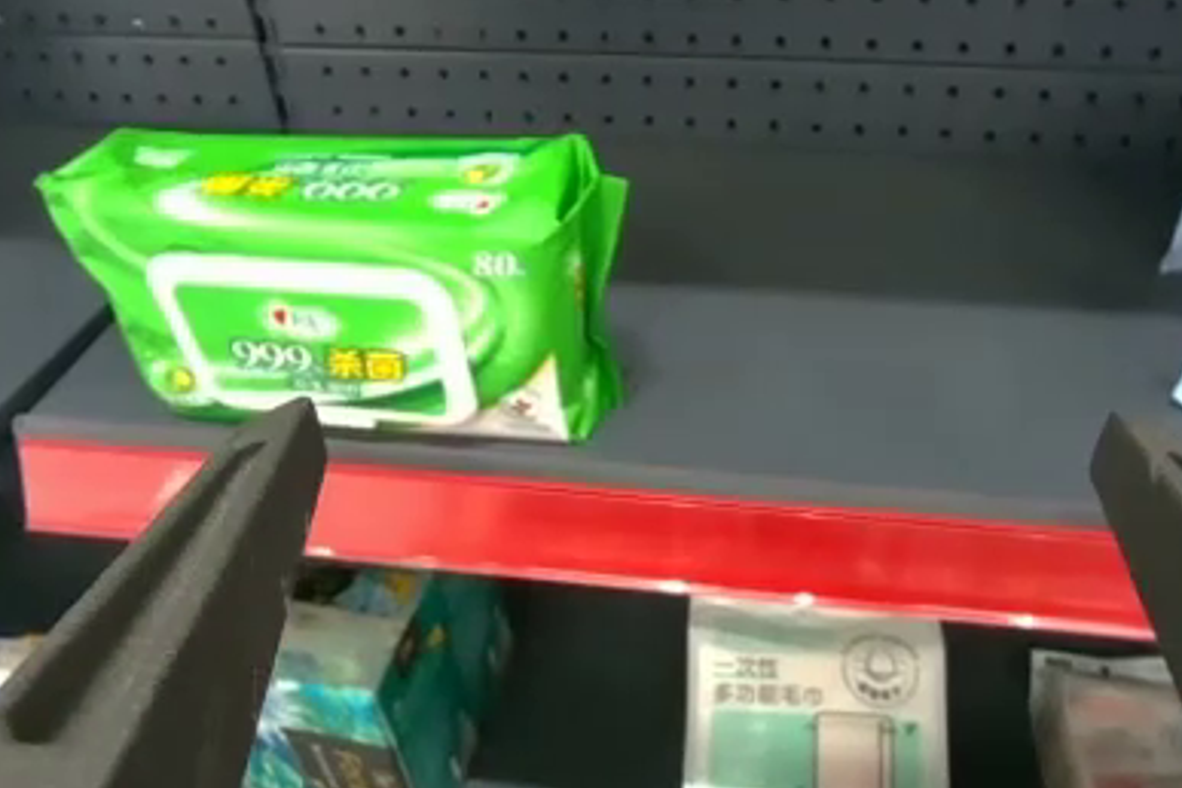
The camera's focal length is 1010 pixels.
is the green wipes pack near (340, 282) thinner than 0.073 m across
No

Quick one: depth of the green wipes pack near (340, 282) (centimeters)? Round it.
Around 35 cm

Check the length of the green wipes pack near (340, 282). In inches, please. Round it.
Around 8 in

